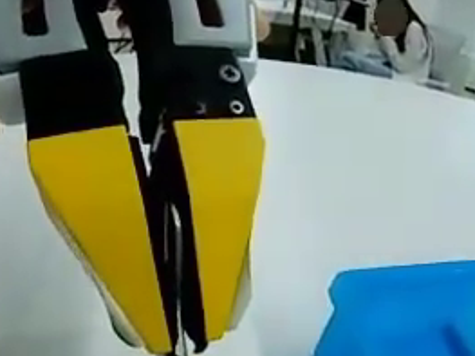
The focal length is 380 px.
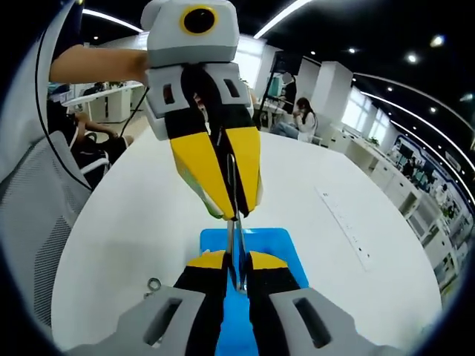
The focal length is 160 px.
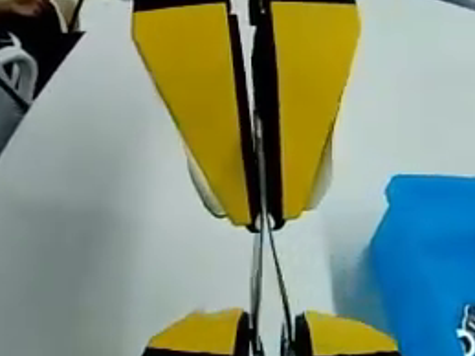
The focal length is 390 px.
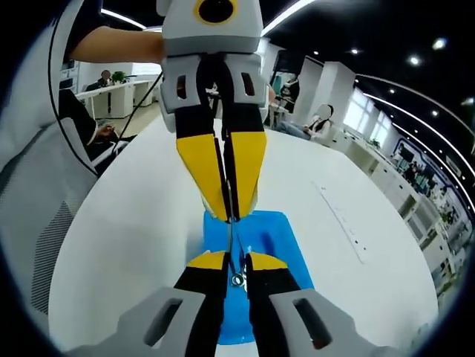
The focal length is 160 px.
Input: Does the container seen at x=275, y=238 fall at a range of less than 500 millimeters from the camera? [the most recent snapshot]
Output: yes
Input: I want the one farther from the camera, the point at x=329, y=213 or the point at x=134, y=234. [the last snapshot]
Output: the point at x=329, y=213
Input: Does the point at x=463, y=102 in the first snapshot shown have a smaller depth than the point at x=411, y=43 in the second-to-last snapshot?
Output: no
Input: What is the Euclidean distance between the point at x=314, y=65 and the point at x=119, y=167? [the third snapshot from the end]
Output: 5200 millimeters
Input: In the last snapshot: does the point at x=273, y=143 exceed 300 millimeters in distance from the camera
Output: yes
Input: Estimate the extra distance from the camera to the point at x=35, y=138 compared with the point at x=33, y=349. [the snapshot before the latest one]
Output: 101 millimeters
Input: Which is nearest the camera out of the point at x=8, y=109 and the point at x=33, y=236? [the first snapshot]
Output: the point at x=8, y=109
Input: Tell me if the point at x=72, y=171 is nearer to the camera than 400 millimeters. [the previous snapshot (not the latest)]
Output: yes
